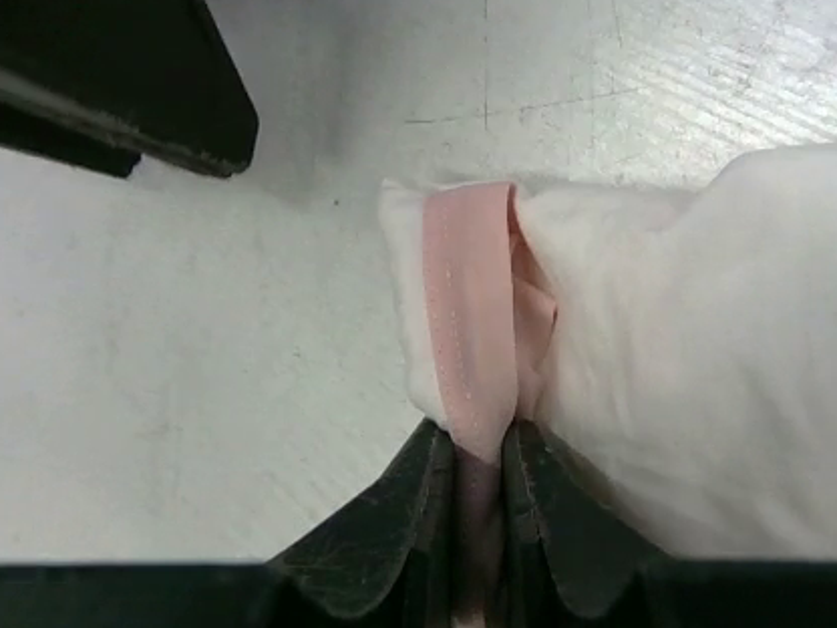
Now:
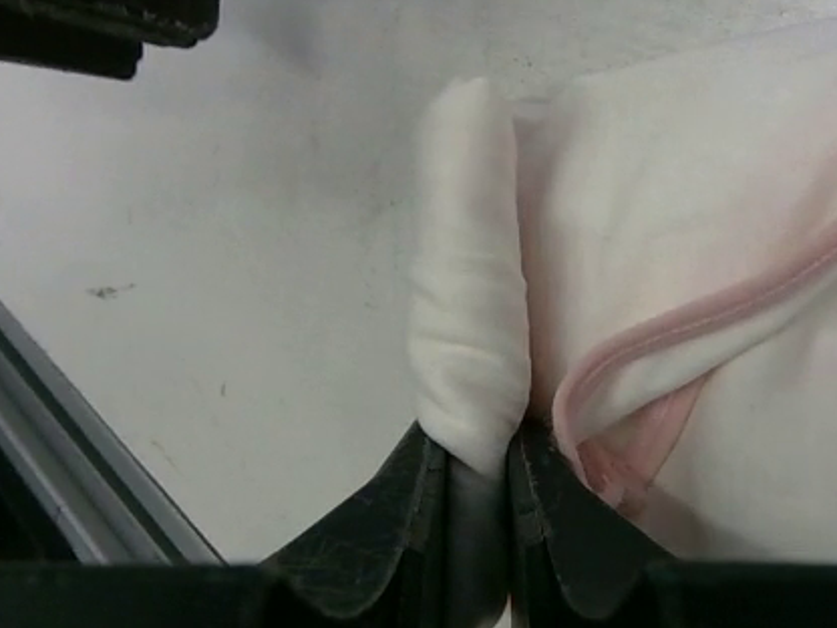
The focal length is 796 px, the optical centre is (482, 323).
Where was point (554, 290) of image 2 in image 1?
hidden
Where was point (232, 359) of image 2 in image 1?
[28, 515]
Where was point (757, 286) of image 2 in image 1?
hidden
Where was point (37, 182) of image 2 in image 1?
out of view
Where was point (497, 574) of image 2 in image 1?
moved
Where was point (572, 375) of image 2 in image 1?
moved
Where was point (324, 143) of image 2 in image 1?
[123, 353]
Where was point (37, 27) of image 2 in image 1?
moved
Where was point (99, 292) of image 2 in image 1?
out of view
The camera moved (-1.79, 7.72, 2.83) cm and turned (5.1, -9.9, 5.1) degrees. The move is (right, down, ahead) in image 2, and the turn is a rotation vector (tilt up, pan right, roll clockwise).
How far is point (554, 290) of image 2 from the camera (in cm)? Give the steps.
Same point in image 1: hidden, so can't triangulate
Estimated depth ≈ 14.4 cm
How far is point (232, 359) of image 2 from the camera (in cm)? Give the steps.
Same point in image 1: (28, 515)
Lens distortion: small
Corrected for the turn = (28, 515) rotated by (-5.1, 9.9, -5.1) degrees = (206, 606)
Shift in y = 606 - 359 = 247 px
Pixels from centre = 606 - 323 = 283 px
Depth = (focal length · move down - pixels from centre · move ahead) / shift = (796 · 7.72 - 283 · 2.83) / 247 = (6145.12 - 800.89) / 247 = 5344.23 / 247 = 21.6 cm
